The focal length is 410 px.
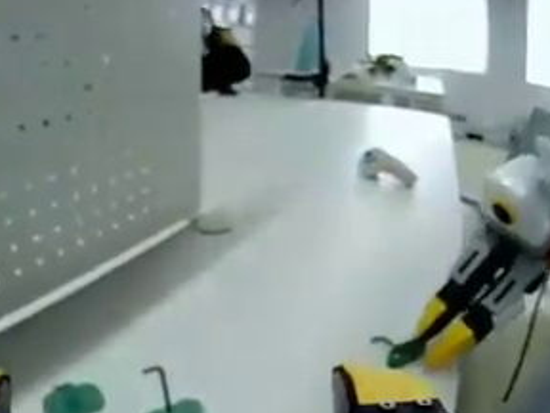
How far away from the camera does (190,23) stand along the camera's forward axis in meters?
0.46

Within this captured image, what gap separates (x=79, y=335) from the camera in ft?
1.03

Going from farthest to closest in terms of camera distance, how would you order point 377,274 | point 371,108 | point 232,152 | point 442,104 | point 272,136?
point 442,104
point 371,108
point 272,136
point 232,152
point 377,274

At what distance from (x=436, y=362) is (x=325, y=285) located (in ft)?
0.52

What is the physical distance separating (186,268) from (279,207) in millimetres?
221

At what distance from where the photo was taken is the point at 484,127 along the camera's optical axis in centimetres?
482.6

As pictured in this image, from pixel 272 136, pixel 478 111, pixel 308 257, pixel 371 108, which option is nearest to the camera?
pixel 308 257

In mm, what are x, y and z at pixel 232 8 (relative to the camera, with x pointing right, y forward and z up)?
(-400, 4277, 2262)

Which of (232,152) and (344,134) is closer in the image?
(232,152)

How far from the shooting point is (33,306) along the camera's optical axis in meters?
0.33

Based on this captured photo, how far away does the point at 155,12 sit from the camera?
398 mm

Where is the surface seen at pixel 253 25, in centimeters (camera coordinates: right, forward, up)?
(-18.7, 469.7, 221.9)

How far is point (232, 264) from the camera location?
1.503 ft

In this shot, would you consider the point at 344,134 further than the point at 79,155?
Yes

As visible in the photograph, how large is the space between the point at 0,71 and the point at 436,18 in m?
5.59

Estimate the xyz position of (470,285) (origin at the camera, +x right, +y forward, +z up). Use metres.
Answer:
(0.177, 0.326, -0.069)

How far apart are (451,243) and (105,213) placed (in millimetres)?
456

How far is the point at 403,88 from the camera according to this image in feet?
10.24

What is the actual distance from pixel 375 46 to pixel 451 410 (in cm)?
554.8

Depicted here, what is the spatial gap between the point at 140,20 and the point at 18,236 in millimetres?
255

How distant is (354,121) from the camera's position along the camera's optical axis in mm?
1390

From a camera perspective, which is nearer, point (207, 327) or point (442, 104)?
point (207, 327)

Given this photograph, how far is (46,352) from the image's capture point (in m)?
0.28
